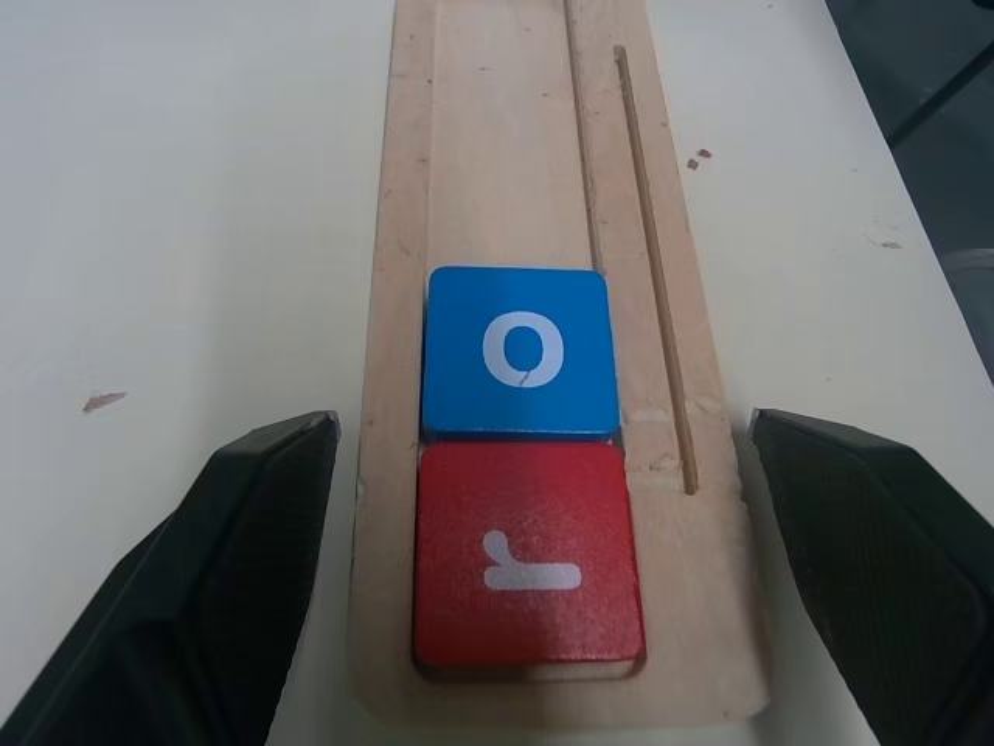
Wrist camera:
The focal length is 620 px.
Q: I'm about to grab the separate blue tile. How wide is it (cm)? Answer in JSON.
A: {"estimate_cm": 3.1}
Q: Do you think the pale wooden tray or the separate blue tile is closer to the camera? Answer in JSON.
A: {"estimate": "separate blue tile"}
